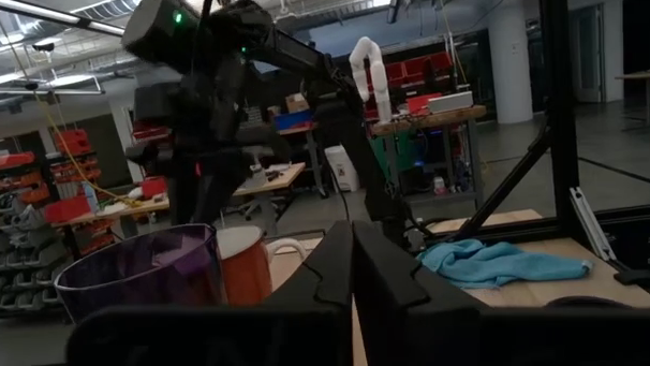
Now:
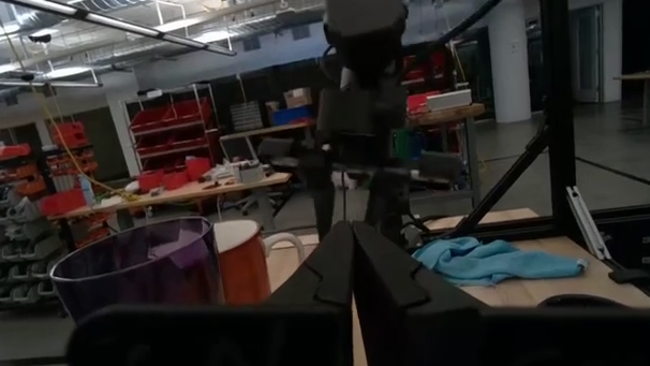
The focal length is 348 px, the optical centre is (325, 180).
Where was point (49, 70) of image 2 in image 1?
[53, 78]
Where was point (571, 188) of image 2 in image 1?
[574, 189]
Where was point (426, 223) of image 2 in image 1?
[429, 226]
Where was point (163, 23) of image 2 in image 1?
hidden
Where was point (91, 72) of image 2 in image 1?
[94, 80]
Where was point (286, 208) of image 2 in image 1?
[289, 213]
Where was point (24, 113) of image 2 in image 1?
[27, 121]
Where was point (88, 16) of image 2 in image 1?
[91, 25]
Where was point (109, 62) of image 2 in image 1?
[112, 70]
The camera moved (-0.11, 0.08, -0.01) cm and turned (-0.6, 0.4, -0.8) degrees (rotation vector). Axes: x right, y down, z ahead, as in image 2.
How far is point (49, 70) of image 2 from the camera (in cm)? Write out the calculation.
In image 1: (53, 78)
Lens distortion: small
Corrected for the turn = (53, 78) rotated by (0.6, -0.4, 0.8) degrees = (50, 70)
Parallax in x = 50 − 49 = 1 px, too small to triangulate
Depth by eye ≈ 472.3 cm
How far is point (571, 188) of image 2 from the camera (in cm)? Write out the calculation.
In image 1: (574, 189)
Lens distortion: small
Corrected for the turn = (574, 189) rotated by (0.6, -0.4, 0.8) degrees = (570, 189)
Parallax in x = 570 − 571 = -1 px, too small to triangulate
Depth by eye ≈ 70.4 cm
